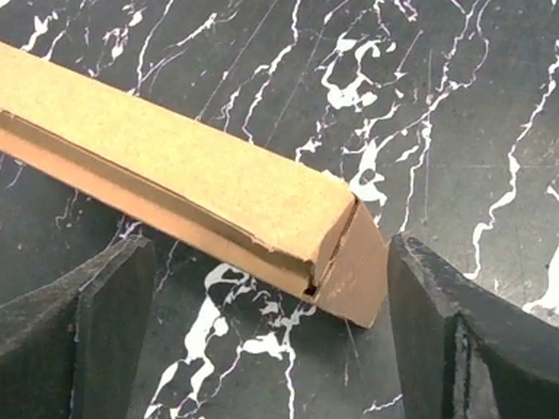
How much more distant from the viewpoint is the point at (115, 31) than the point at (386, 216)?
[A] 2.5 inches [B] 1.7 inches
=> [A] 2.5 inches
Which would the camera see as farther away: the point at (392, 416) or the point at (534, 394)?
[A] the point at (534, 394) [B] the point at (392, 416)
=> [B] the point at (392, 416)
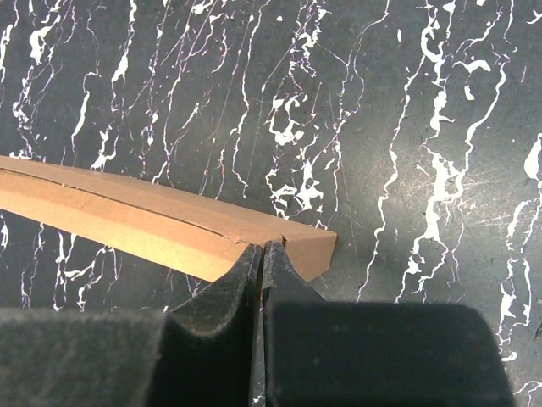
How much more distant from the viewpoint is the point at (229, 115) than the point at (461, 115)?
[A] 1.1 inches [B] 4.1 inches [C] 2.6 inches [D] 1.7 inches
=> [C] 2.6 inches
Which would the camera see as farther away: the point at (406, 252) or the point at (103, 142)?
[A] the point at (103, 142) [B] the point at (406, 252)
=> [A] the point at (103, 142)
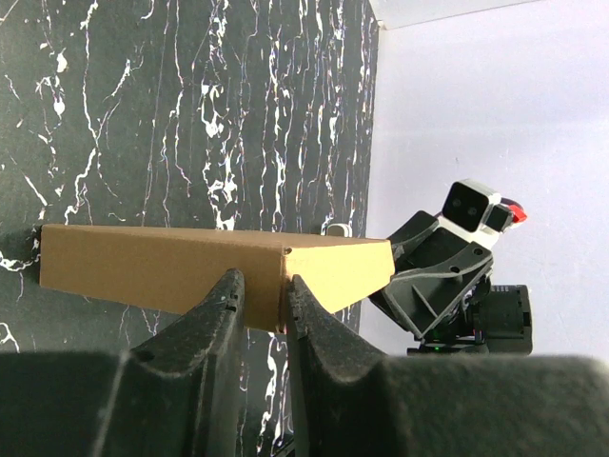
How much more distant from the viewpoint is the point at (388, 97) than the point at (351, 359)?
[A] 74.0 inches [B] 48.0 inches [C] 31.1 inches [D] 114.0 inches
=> [C] 31.1 inches
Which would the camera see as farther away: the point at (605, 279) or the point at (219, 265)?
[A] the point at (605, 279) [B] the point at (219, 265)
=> [A] the point at (605, 279)
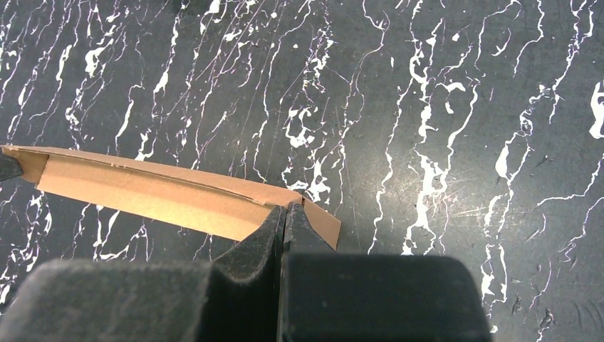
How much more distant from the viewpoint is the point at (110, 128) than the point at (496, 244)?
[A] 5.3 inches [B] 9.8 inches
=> [A] 5.3 inches
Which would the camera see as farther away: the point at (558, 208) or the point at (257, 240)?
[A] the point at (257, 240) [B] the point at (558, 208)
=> [B] the point at (558, 208)
